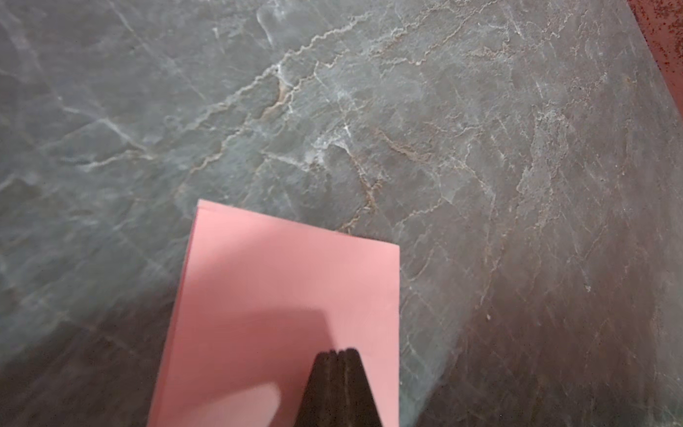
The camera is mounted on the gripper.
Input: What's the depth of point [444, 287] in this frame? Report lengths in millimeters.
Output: The depth of point [444, 287] is 138 mm.
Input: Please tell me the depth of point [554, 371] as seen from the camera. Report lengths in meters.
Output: Seen from the camera, point [554, 371] lies at a depth of 0.17 m.
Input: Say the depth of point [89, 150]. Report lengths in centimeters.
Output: The distance from the camera to point [89, 150] is 8 cm.
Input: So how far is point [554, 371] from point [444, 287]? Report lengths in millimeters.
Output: Measured point to point, point [554, 371] and point [444, 287] are 79 mm apart.
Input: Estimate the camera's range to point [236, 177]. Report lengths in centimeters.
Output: Point [236, 177] lies at roughly 10 cm from the camera.
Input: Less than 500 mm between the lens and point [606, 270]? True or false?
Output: True.
